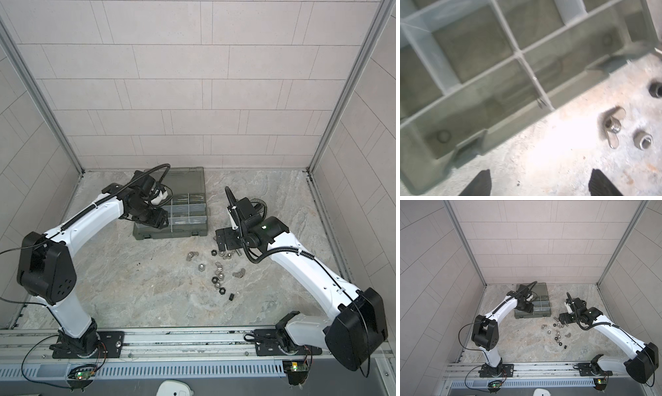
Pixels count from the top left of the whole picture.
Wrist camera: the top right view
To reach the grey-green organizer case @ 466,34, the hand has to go left.
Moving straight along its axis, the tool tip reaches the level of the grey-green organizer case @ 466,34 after 13.5 cm.
